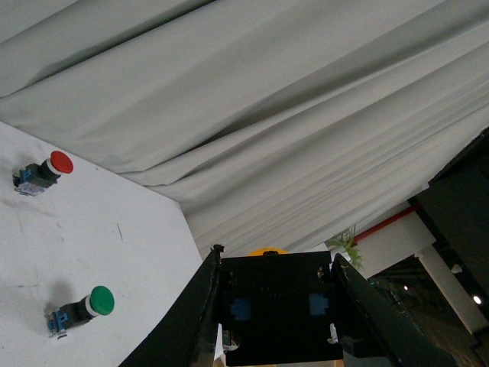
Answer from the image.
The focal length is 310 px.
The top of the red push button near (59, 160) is 7.5 cm above the tabletop.
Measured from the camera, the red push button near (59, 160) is 44.3 cm away.
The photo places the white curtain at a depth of 77.7 cm.
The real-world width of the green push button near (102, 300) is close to 3.1 cm.
